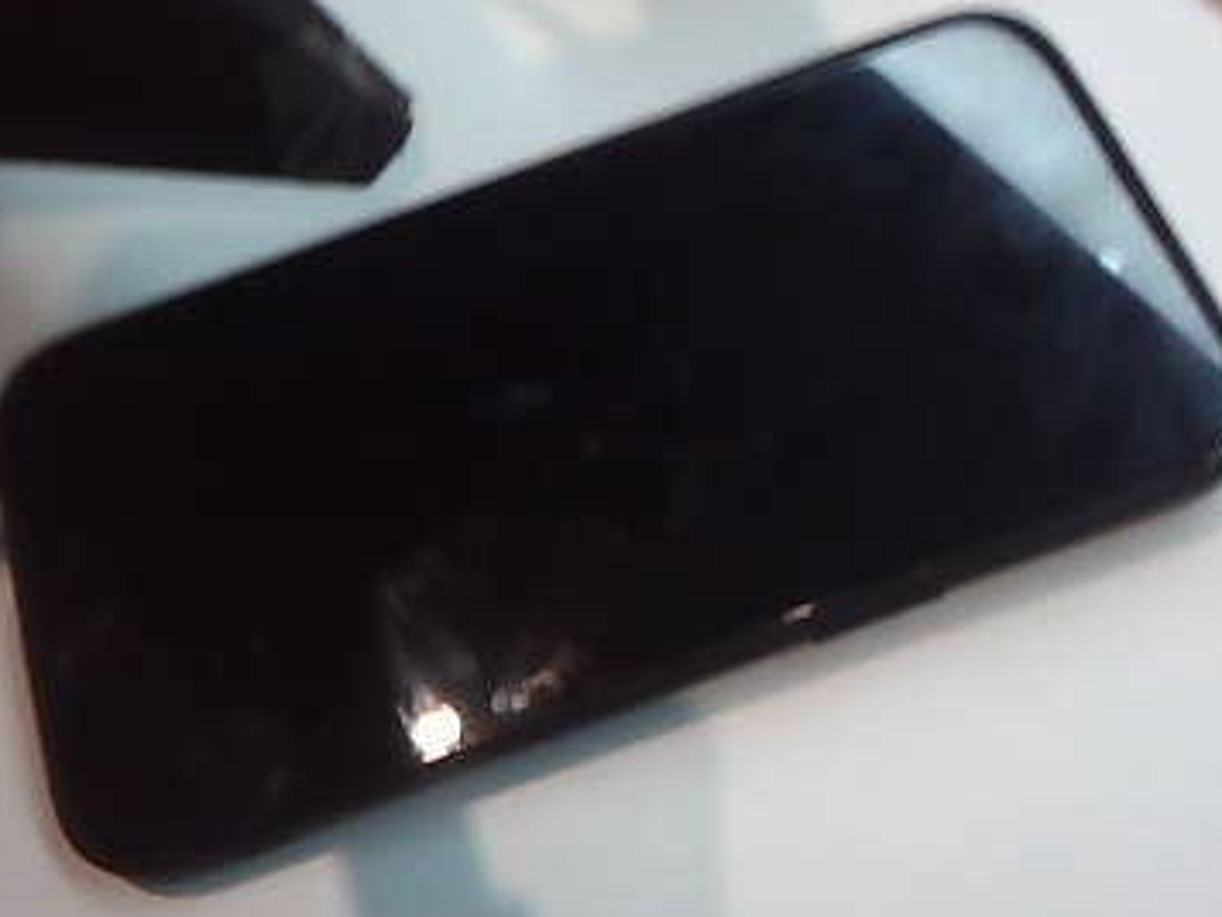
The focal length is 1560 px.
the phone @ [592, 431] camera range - 0.211 m
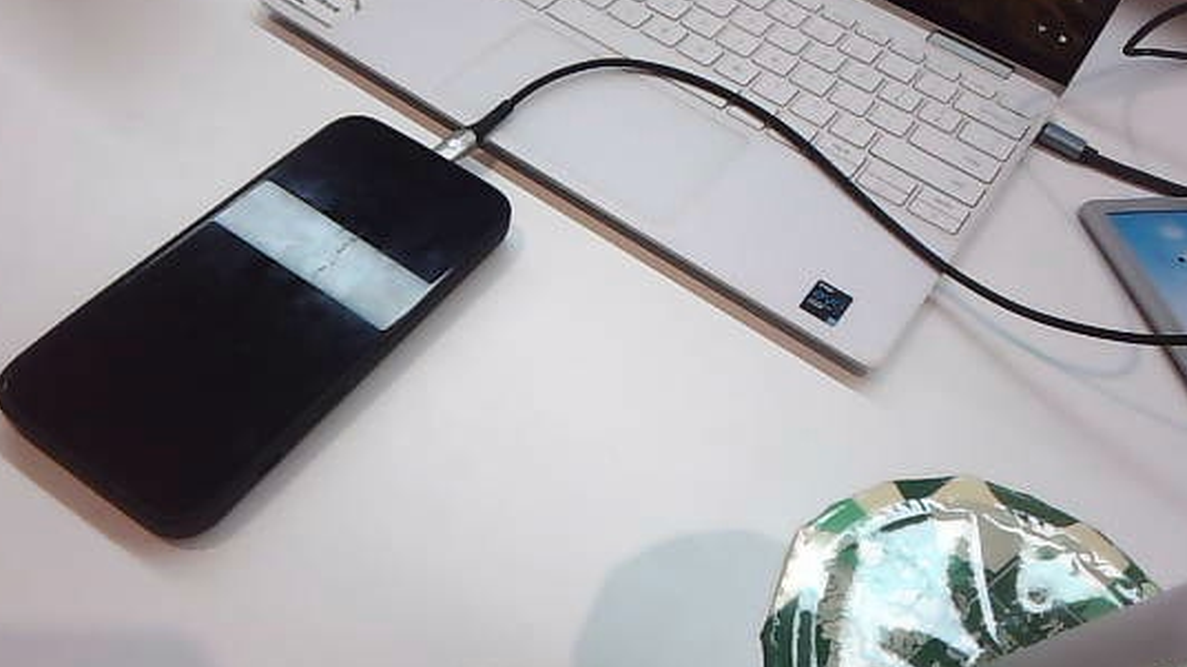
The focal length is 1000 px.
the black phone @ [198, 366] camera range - 0.307 m
